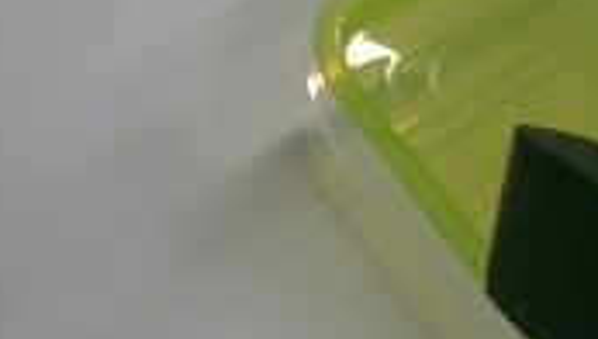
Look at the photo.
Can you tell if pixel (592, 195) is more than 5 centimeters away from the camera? yes
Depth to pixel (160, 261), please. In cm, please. 18.4 centimeters
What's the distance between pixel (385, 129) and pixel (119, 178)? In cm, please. 7.0 centimeters
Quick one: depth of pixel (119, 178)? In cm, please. 19.0 centimeters
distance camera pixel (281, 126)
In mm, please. 212 millimeters
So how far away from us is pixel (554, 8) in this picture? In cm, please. 26.1 centimeters
